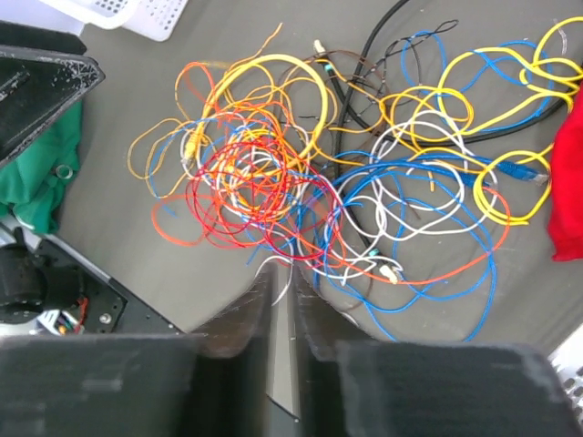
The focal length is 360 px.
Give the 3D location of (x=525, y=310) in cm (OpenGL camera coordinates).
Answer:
(23.2, -8.9, -35.0)

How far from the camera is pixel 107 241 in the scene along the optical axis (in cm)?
53.5

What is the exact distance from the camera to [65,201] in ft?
1.875

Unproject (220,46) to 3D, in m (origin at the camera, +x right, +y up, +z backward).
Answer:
(-0.100, 0.248, -0.502)

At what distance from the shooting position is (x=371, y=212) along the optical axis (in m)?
0.408

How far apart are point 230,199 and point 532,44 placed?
1.258ft

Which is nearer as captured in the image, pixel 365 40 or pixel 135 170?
pixel 365 40

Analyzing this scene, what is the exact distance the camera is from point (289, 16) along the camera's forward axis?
18.59 inches

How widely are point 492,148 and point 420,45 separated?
0.146 meters

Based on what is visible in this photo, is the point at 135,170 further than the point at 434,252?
Yes

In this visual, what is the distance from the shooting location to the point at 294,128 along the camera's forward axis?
1.475ft

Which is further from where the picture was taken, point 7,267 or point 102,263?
point 102,263

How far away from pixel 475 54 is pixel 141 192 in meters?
0.466

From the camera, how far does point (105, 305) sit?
1.687 feet

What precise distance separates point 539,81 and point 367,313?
11.96 inches

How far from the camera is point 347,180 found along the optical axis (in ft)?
1.359

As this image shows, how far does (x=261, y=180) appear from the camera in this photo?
0.456m
